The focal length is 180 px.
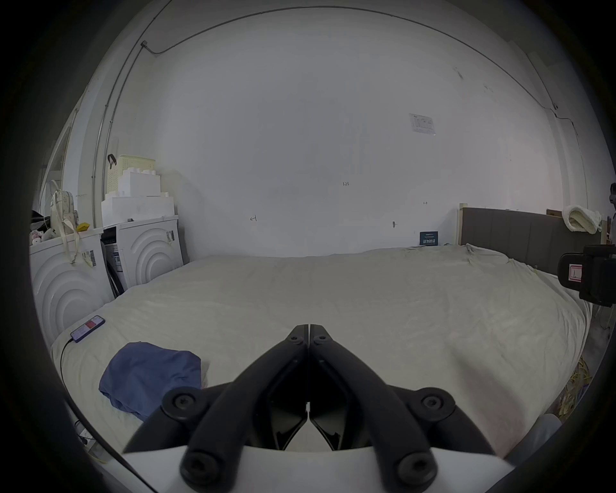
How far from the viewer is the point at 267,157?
1.141 m

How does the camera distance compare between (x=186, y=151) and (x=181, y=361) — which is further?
(x=186, y=151)

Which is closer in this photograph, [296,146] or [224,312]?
[224,312]

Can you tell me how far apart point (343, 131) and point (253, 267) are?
1.069 meters

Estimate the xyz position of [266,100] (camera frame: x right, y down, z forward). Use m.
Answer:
(-0.312, -1.095, 1.042)

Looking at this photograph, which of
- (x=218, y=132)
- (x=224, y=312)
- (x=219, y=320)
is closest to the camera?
(x=219, y=320)

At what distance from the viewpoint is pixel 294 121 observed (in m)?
1.078

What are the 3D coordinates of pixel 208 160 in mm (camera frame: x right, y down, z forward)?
(-763, -664, 1153)

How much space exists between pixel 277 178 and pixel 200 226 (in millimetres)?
705

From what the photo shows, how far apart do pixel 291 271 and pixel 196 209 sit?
970 millimetres

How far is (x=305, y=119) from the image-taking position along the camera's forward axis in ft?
3.520

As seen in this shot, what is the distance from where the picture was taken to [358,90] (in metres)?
0.995

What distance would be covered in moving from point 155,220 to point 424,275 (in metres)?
1.531

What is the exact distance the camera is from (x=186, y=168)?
1.169 metres

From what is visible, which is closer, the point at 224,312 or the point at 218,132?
the point at 224,312

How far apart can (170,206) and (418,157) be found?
1.906m

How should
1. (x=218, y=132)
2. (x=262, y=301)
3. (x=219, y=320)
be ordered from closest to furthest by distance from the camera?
(x=219, y=320)
(x=262, y=301)
(x=218, y=132)

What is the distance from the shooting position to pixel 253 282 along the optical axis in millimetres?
734

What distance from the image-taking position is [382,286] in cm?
63.5

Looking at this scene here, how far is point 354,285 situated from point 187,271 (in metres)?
0.866

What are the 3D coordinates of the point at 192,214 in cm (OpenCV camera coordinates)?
(-91.9, -26.0, 124.4)

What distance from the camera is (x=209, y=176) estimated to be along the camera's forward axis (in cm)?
117.9

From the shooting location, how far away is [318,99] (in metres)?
1.030
